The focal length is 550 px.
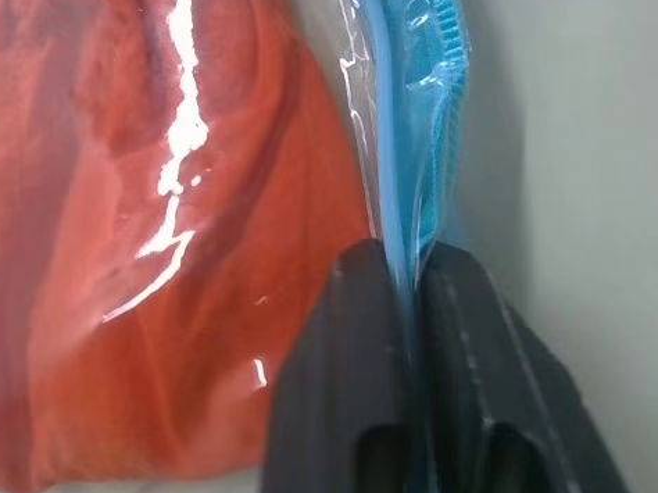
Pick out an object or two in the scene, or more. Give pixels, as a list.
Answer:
- cloth (74, 203)

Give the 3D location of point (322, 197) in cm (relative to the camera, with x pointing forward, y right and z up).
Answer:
(10.3, -0.1, 0.9)

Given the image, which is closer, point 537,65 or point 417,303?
point 417,303

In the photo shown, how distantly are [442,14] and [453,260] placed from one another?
0.05 m

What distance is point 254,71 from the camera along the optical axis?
0.365ft

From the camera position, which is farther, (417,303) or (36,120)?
(36,120)

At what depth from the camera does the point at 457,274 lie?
77mm

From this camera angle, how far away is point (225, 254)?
0.10 metres

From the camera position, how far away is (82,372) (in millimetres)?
109

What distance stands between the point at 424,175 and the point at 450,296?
2.6 centimetres

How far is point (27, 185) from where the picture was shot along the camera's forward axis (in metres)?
0.13

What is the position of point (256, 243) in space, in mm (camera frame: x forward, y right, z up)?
(102, -14, 1)

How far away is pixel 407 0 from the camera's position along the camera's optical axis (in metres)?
0.10

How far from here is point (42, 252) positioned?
0.13 metres

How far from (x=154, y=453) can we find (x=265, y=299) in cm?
3.8

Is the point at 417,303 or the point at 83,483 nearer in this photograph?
the point at 417,303

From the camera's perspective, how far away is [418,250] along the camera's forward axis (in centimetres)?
8.5
